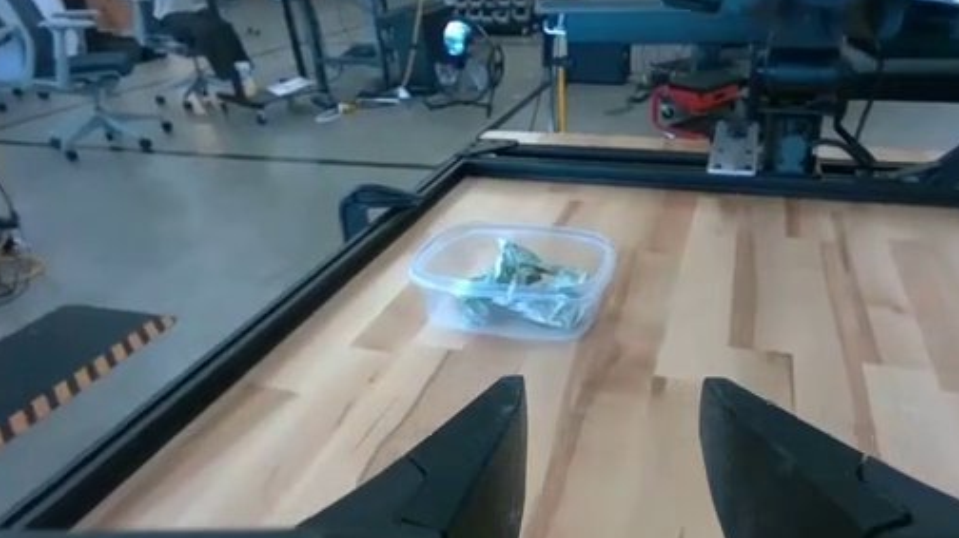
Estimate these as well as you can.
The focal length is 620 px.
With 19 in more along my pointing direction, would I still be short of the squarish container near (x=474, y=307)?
no

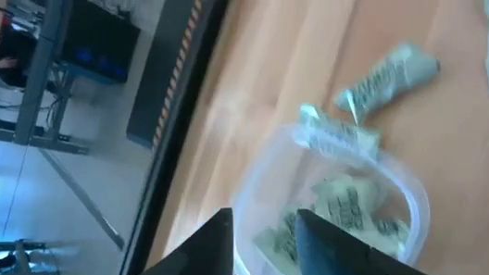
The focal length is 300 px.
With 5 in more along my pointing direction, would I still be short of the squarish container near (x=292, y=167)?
no

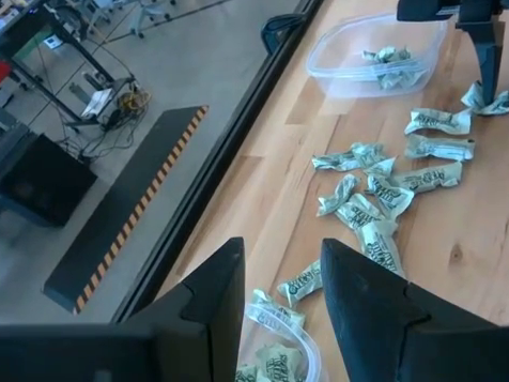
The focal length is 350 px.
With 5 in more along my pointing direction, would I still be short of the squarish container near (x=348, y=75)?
yes

